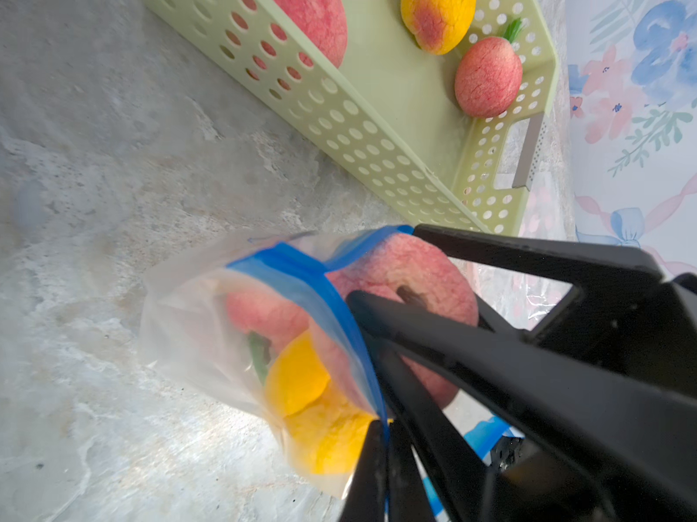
> Is the fuzzy round pink peach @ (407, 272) offset from the gripper's forward axis by more than 3.1 cm? Return a boolean.
True
> In camera depth, does carrying the pink fruit @ (488, 77) to the pale green perforated basket @ (383, 131) take it farther from the lens or closer to the lens?
Closer
> Someone wants to drag the pink fruit @ (488, 77) to the pale green perforated basket @ (383, 131). Do they drag it right or left in the picture?
Left
> Please indicate whether the robot's gripper is to the left or right of the yellow fruit @ (438, 20) in the image.
Left
> Seen from the camera, does the fuzzy round pink peach have to move closer or farther to get over to the pale green perforated basket @ (383, 131)?
Farther
> i need to know: does the yellow fruit @ (438, 20) go farther from the camera or closer to the camera when it's moved to the fuzzy round pink peach?
Closer
> From the pale green perforated basket @ (383, 131), is the yellow fruit @ (438, 20) down or up in the frame?
Up
